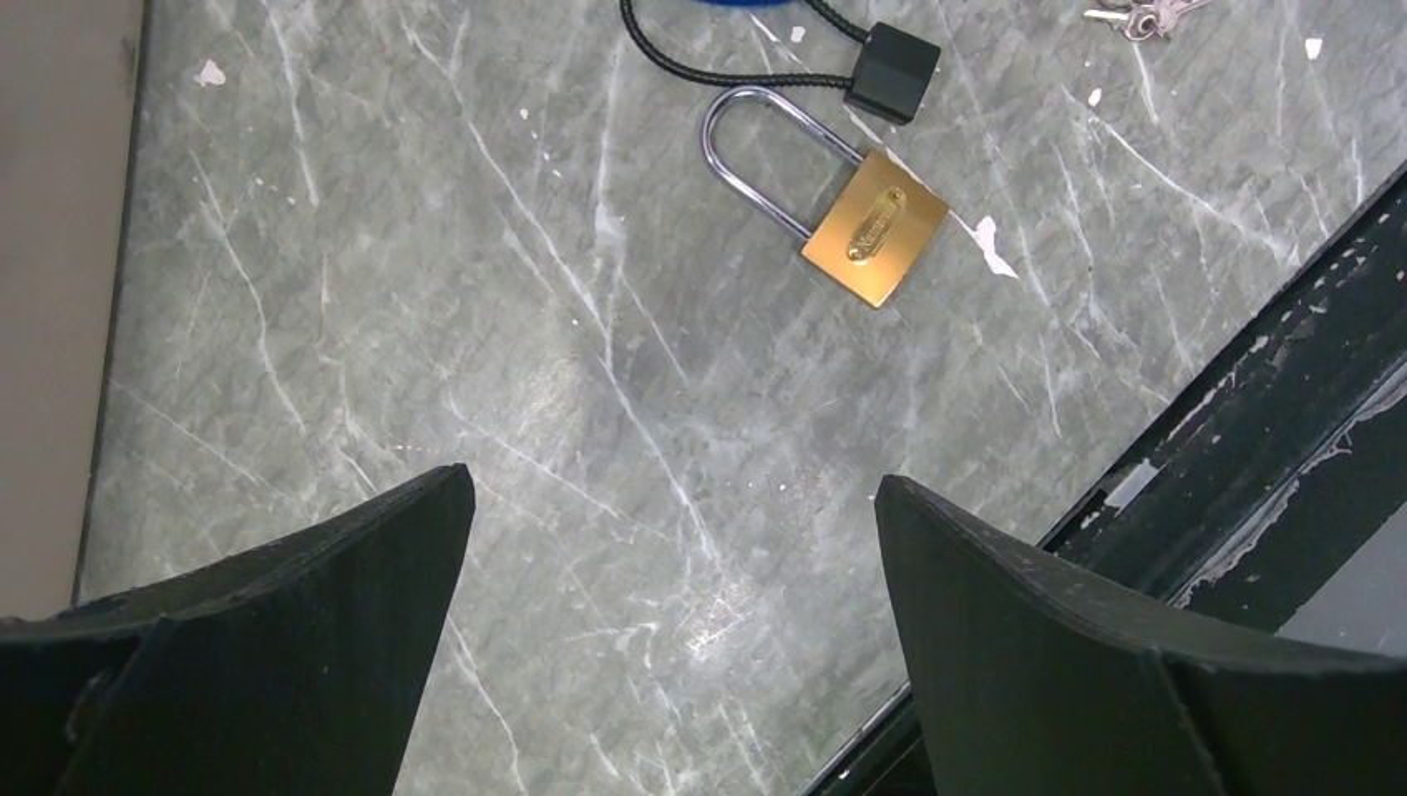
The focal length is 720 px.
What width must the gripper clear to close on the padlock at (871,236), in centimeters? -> 4.7
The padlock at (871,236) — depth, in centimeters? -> 32.0
